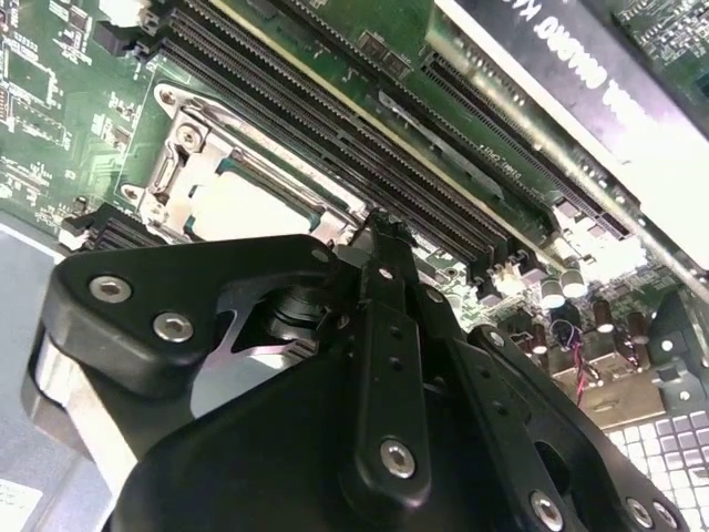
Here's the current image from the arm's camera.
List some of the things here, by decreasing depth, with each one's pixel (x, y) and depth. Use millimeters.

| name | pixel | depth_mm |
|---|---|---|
| cylindrical capacitor | [454, 300] | 193 |
| cylindrical capacitor | [538, 341] | 191 |
| cylindrical capacitor | [636, 321] | 177 |
| cylindrical capacitor | [602, 310] | 176 |
| cylindrical capacitor | [552, 294] | 171 |
| cylindrical capacitor | [573, 284] | 164 |
| green motherboard | [79, 121] | 164 |
| black ram slot | [439, 71] | 118 |

